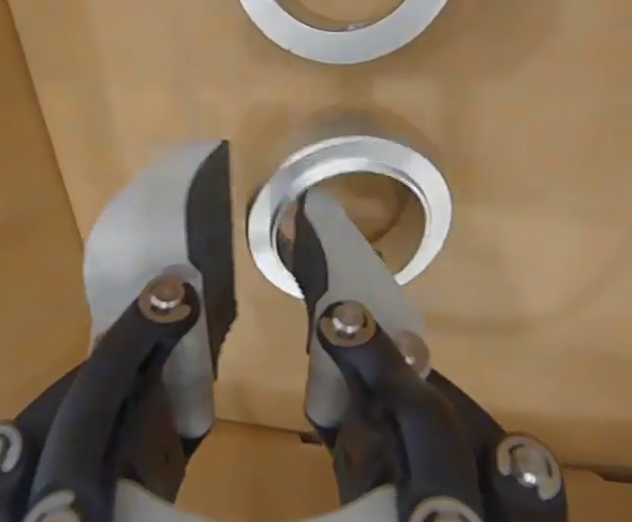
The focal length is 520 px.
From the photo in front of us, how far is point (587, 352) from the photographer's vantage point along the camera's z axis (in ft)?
0.495

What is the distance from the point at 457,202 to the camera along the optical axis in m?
0.135

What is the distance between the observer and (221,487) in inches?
7.22

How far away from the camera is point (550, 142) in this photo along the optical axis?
0.403 ft

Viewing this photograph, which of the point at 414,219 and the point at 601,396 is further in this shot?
the point at 601,396

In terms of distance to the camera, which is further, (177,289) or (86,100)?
(86,100)

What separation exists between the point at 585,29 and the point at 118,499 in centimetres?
12.2

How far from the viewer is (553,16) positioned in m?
0.108

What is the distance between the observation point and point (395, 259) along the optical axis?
0.140 meters

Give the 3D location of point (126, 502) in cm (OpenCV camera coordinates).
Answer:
(-2.4, 3.1, 6.6)

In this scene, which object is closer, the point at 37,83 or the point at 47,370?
the point at 37,83

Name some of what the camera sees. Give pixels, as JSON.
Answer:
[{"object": "smaller ring", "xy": [431, 206]}]

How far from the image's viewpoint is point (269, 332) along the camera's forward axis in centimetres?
17.2

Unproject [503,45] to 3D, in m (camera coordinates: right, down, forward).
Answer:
(0.042, -0.048, 0.113)

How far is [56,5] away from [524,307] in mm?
153

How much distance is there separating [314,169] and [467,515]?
7.5 cm

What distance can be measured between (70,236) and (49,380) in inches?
1.92

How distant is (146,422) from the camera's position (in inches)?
3.16
